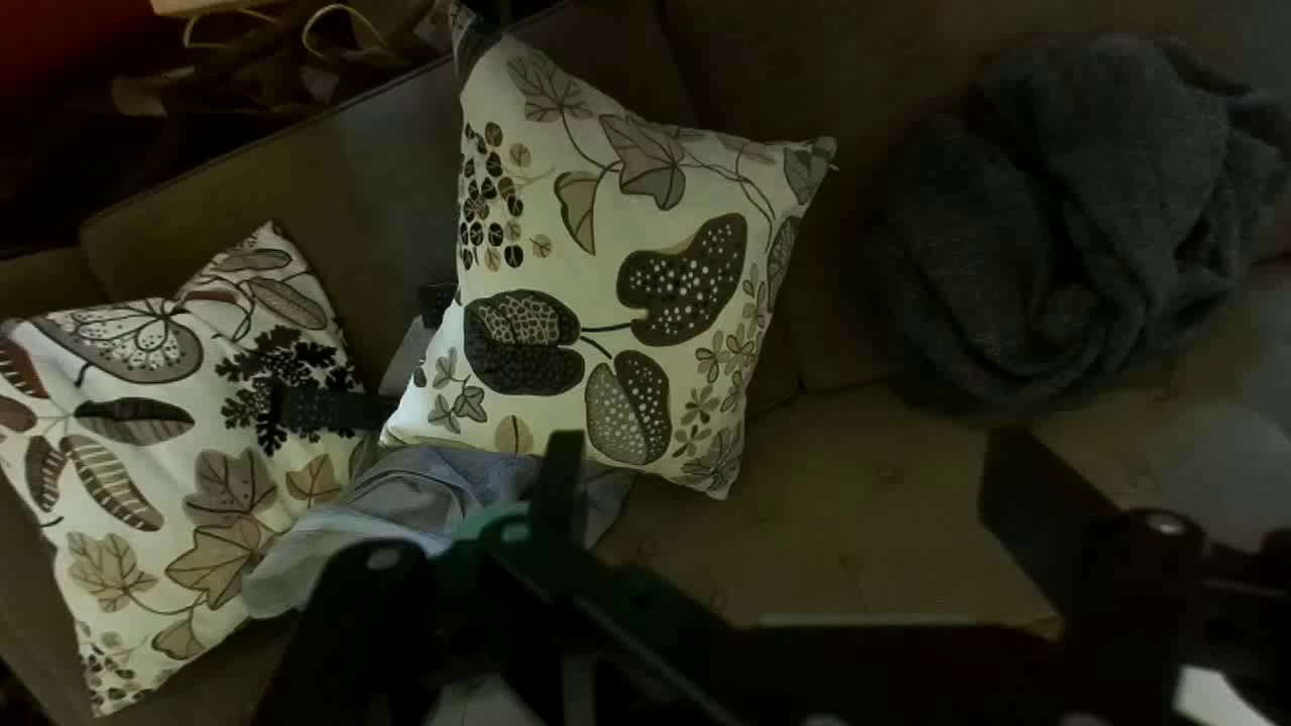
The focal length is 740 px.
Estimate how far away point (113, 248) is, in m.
0.955
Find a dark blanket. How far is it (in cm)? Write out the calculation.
Pixel: (1060, 250)
Endpoints: (1015, 51), (1141, 360)
Span in pixels = √((1141 - 1015)² + (360 - 51)²) = 334 px
Actual span ≈ 35.3 cm
Depth = focal length × actual span / span in pixels = 740 × 35.3 / 334 = 78.2 cm
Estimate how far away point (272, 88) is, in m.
0.985
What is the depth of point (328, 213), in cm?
90.9
